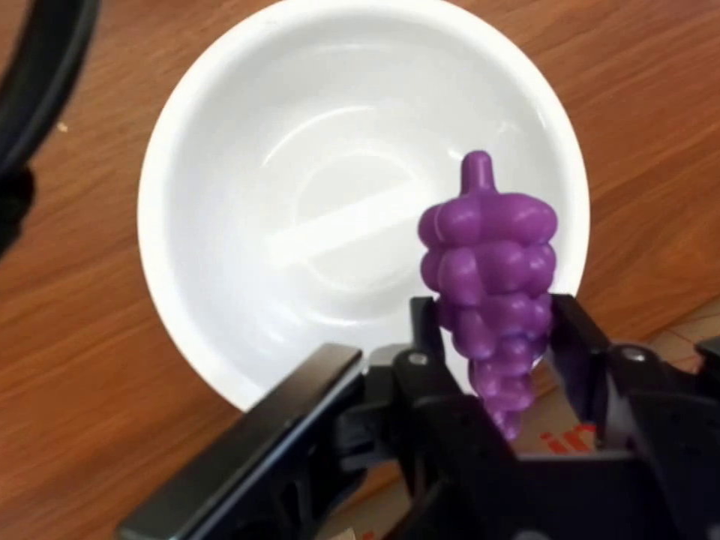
How far is the bowl located at [223, 226] from where the picture was taken?
A) 29.2 cm
B) 58.8 cm
Answer: A
What's the depth to the surface at [166, 302]?
A) 24.9 cm
B) 40.2 cm
Answer: A
Report the depth value at the surface at [363, 163].
A) 31.7 cm
B) 192.2 cm
C) 57.8 cm
D) 105.4 cm
Answer: A
Could you tell me how far apart the bowl located at [223, 226] and the surface at [389, 217] really are?
A) 2.5 cm
B) 9.3 cm
C) 1.3 cm
D) 4.8 cm
Answer: B
Work out how far the surface at [46, 169] is from the camera's viewpoint.
A) 30.8 cm
B) 3.8 cm
C) 15.3 cm
D) 7.6 cm
Answer: A
The surface at [361, 473] vs the surface at [286, 83]: is the first one farther from the camera?
A) No
B) Yes
Answer: A
